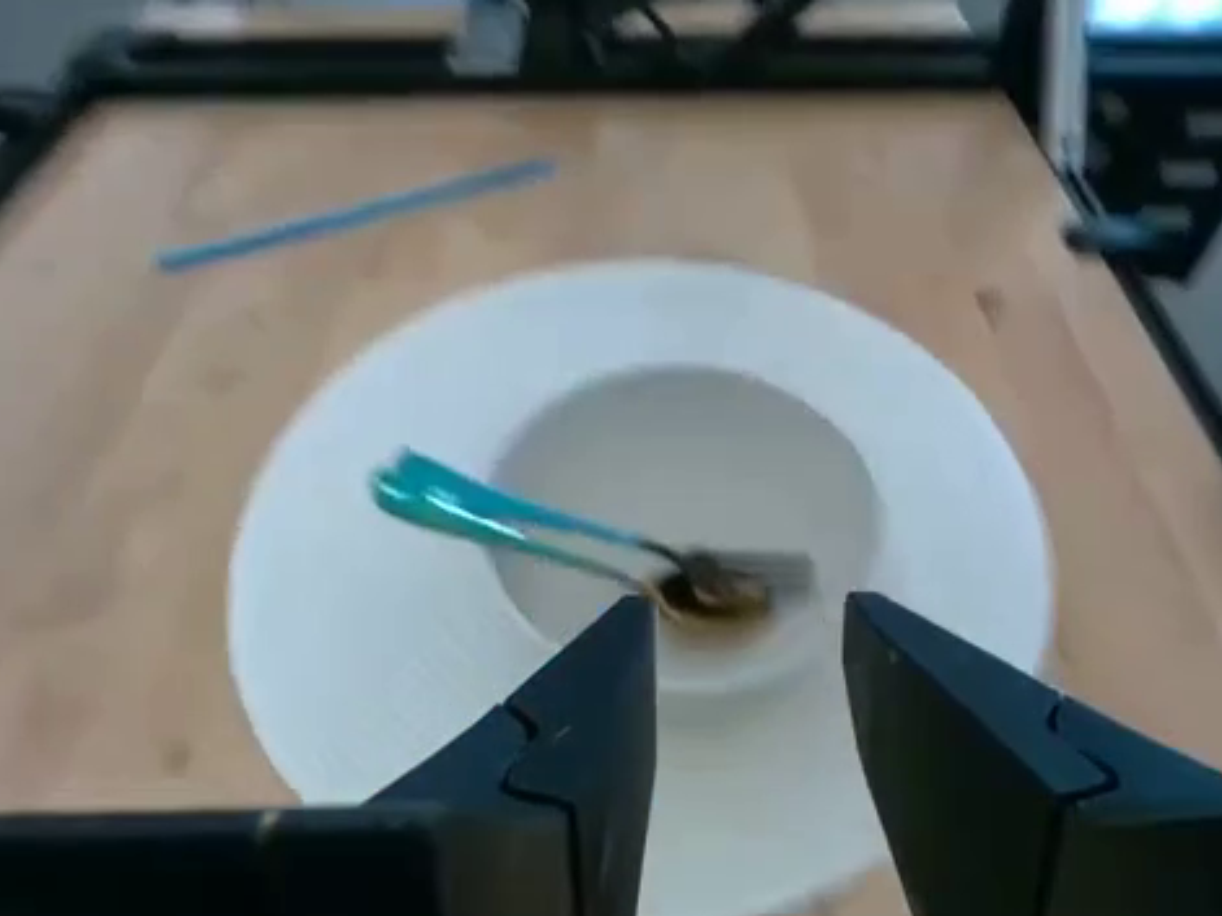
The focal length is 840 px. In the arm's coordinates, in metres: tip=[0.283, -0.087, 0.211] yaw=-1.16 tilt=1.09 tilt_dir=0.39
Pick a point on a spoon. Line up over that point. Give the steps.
Spoon: at (522, 538)
Spot straight below the gripper: below the picture
Gap right in the picture ≈ -0.056 m
Gap up in the picture ≈ 0.127 m
Picture right, in the arm's axes = (cos(yaw), sin(yaw)) = (cos(-1.16), sin(-1.16)) = (0.399, -0.917)
Picture up, in the arm's axes = (-sin(yaw), cos(yaw)) = (0.917, 0.399)
Move = gap right · picture right + gap up · picture up = -0.056 · (0.399, -0.917) + 0.127 · (0.917, 0.399) = (0.094, 0.102) m
Target = tip + move = (0.283, -0.087) + (0.094, 0.102) = (0.377, 0.015) m
Length of the move = √(0.094² + 0.102²) = 0.139 m
Already lined up (within 0.02 m)? 0.139 ≥ 0.02, so no
